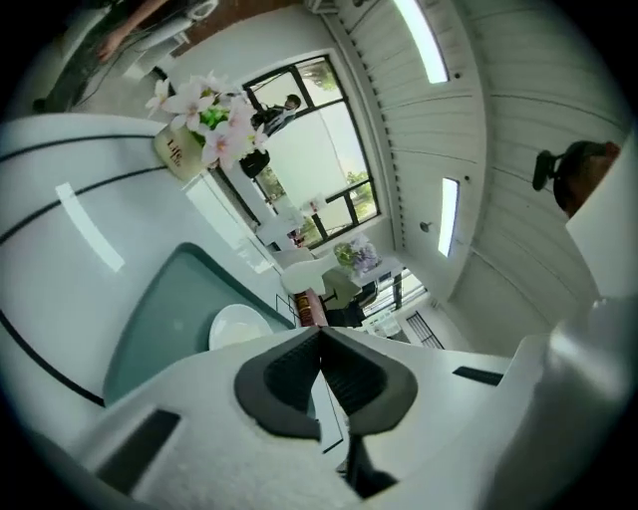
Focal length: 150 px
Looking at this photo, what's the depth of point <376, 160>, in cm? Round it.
254cm
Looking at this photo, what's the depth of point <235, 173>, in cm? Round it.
206cm
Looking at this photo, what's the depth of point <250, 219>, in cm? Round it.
252cm
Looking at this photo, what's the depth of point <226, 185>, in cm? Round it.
212cm
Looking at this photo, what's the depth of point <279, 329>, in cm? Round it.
33cm
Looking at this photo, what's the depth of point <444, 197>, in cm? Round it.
144cm
